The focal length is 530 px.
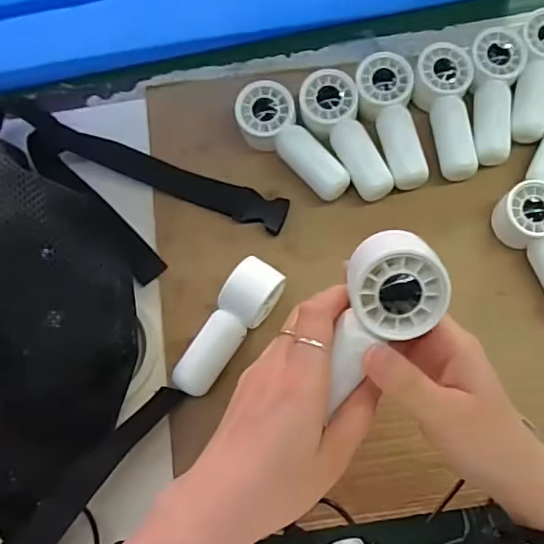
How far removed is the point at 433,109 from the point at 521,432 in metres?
0.29

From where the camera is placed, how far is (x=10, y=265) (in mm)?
350

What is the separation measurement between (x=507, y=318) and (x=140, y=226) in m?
0.30

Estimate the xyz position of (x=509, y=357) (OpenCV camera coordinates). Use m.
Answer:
(0.188, 0.068, 0.394)

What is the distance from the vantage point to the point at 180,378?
0.39m

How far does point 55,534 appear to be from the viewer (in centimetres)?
34.5

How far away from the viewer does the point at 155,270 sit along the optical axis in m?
0.43

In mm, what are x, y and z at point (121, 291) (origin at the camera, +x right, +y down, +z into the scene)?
(-108, 17, 399)

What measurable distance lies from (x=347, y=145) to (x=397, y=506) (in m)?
0.28

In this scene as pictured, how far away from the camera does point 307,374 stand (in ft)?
0.81

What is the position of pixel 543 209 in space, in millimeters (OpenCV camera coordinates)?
(214, -47, 399)

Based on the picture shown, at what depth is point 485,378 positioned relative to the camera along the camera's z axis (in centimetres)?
25.8

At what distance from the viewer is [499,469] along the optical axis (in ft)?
0.82

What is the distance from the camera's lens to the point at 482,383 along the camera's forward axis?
0.26 meters

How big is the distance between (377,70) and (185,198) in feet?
0.63

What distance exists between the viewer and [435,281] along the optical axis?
24.7 centimetres

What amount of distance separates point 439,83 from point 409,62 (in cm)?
3.0
